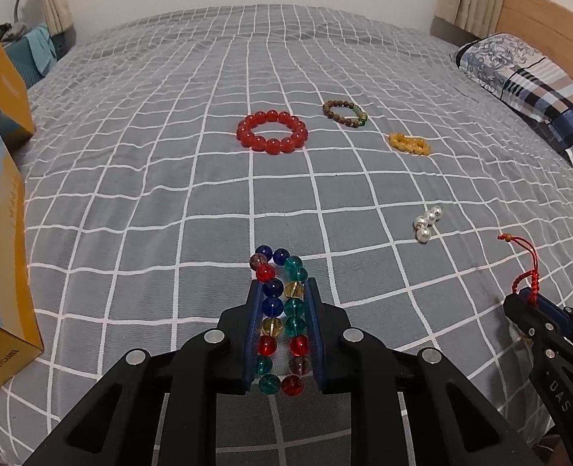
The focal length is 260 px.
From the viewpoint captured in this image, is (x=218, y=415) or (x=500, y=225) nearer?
(x=218, y=415)

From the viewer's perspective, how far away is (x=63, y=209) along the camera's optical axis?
0.546 feet

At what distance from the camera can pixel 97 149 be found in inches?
8.59

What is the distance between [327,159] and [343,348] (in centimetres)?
18.5

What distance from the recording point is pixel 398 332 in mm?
137

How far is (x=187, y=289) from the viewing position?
146 mm

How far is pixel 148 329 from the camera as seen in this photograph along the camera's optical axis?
0.419 feet

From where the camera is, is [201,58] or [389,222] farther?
[201,58]

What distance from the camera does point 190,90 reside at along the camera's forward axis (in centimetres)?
32.1

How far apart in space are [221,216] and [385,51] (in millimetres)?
807

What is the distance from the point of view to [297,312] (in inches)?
4.46

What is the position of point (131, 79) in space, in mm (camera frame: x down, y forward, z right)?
(-314, 388, -318)

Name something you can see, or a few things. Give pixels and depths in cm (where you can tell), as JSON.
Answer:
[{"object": "grey checked bedspread", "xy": [159, 204], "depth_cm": 18.5}, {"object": "multicoloured glass-bead bracelet", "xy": [280, 313]}, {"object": "brown bead bracelet", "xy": [345, 114]}, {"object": "plaid pillow", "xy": [536, 90]}, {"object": "red bead bracelet", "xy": [272, 132]}, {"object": "yellow bead bracelet", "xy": [409, 144]}]

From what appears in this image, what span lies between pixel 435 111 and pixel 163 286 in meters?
0.454

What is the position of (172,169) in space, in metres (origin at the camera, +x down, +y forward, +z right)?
(-0.056, 0.206, -0.101)

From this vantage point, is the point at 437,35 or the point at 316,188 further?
the point at 437,35

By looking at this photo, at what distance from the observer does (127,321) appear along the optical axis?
128 millimetres

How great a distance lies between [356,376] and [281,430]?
0.238 ft
